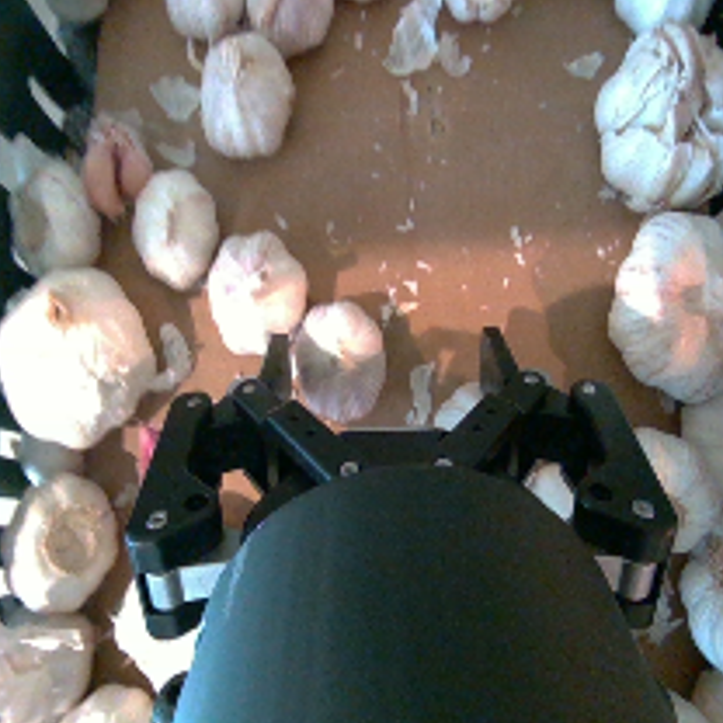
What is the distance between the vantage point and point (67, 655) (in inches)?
6.80

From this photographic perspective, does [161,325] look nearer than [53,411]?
No

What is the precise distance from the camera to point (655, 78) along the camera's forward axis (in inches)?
7.21

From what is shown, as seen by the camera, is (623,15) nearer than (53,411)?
No

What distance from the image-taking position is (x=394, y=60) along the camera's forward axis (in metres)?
0.220

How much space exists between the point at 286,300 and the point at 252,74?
71 mm

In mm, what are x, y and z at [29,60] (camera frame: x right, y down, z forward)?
(-155, -105, 221)

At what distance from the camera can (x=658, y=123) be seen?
0.609 ft

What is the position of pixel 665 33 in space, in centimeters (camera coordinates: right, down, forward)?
(11.7, -9.5, 18.1)

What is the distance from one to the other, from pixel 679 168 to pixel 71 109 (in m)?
0.280

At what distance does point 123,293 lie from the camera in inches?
7.68

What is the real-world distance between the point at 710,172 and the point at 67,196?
0.261 metres

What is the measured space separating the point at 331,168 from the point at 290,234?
30 millimetres

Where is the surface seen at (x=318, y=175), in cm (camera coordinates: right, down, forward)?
(-1.9, -6.3, 21.4)

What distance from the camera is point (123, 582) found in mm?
193

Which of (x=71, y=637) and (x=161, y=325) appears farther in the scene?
(x=161, y=325)

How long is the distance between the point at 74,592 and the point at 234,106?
0.153 metres

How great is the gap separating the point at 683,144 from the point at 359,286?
13.5 cm

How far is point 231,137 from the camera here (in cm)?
19.7

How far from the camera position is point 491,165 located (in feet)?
0.703

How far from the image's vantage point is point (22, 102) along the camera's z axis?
215mm
